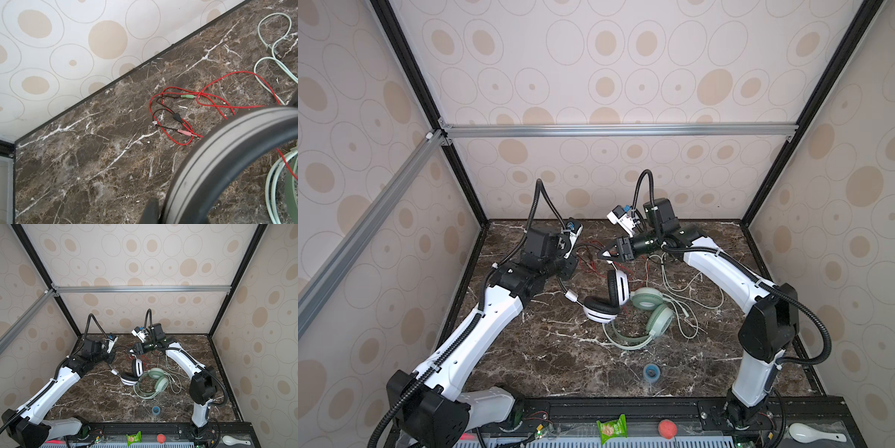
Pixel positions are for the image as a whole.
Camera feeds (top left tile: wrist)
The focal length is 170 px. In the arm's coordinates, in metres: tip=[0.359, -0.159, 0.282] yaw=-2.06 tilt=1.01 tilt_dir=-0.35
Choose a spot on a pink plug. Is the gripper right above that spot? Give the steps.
Pink plug: pixel (184, 132)
Spot straight below the gripper: (172, 208)
Error right in the image ≈ -0.026 m, ignoring height (the point only appears right of the landing spot because of the viewpoint)
Error up in the image ≈ 0.156 m
Image right, in the arm's axes = (cos(yaw), sin(yaw)) = (cos(-2.06), sin(-2.06)) = (-0.470, -0.883)
Image up, in the arm's axes = (-sin(yaw), cos(yaw)) = (0.883, -0.470)
Move = error right × image right + error up × image up = -0.026 × (-0.470, -0.883) + 0.156 × (0.883, -0.470) = (0.150, -0.050) m
New position = tip + move = (0.359, -0.159) + (0.150, -0.050) = (0.509, -0.209) m
Length of the move = √(0.150² + (-0.050)²) = 0.158 m
Lined up (within 0.02 m)? 0.158 ≥ 0.02, so no
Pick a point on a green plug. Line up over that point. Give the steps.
Green plug: pixel (187, 96)
Spot straight below the gripper: (172, 208)
Error right in the image ≈ -0.013 m, ignoring height (the point only appears right of the landing spot because of the viewpoint)
Error up in the image ≈ 0.246 m
Image right, in the arm's axes = (cos(yaw), sin(yaw)) = (cos(-2.06), sin(-2.06)) = (-0.470, -0.883)
Image up, in the arm's axes = (-sin(yaw), cos(yaw)) = (0.883, -0.470)
Move = error right × image right + error up × image up = -0.013 × (-0.470, -0.883) + 0.246 × (0.883, -0.470) = (0.223, -0.104) m
New position = tip + move = (0.359, -0.159) + (0.223, -0.104) = (0.582, -0.263) m
Length of the move = √(0.223² + (-0.104)²) = 0.246 m
Lined up before moving (within 0.02 m)? 0.246 ≥ 0.02, so no
